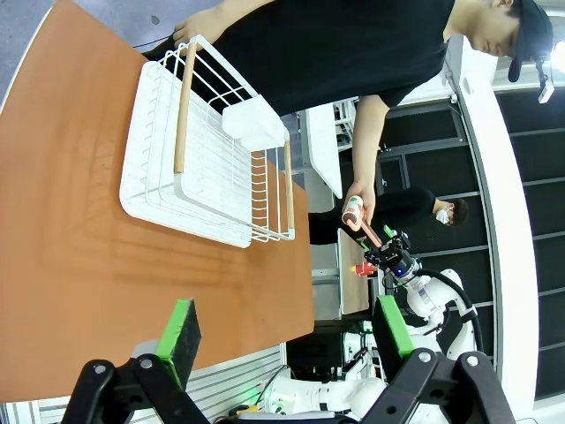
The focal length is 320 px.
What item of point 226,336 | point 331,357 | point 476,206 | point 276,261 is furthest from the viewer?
point 476,206

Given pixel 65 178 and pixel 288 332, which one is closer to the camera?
pixel 65 178

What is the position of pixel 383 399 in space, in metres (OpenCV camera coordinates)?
(0.030, 0.054, 0.081)

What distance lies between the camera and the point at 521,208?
2565 millimetres

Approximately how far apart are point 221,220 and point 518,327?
121.64 inches

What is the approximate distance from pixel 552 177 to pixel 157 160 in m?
3.60

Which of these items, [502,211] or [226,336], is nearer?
[226,336]

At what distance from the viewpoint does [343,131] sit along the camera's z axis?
3110 millimetres

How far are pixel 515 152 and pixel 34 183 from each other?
3.68m

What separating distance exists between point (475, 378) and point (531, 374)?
3.49 meters

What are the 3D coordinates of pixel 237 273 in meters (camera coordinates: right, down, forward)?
(-0.107, 0.136, 0.757)

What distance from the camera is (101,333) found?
386 mm

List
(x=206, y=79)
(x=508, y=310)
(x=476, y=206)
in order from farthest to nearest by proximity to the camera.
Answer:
(x=476, y=206), (x=508, y=310), (x=206, y=79)

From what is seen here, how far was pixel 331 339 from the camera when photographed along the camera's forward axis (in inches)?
70.03

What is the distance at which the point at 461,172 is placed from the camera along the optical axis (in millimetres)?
2996

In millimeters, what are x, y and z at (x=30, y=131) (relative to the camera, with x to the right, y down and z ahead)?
(-331, -112, 317)

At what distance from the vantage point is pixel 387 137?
11.056 ft

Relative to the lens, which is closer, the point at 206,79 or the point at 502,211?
the point at 206,79

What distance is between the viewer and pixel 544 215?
244.8 centimetres

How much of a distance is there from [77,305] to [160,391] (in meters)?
0.37

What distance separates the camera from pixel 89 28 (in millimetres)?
406

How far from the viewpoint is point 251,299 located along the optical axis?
0.80m

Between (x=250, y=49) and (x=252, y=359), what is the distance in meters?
0.85
